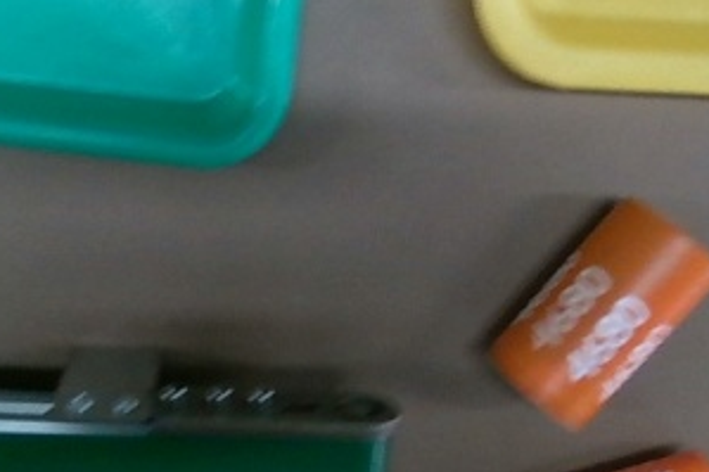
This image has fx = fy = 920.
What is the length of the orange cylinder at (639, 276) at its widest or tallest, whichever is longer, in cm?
It measures roughly 8.3 centimeters.
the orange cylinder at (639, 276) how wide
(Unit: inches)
Roughly 1.8 inches.
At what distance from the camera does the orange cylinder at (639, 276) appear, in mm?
Estimated at 330 millimeters.
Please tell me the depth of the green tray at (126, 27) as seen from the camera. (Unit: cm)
33.3 centimeters or so.
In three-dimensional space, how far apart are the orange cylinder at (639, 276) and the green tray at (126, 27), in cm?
About 20.6 centimeters, straight-line.
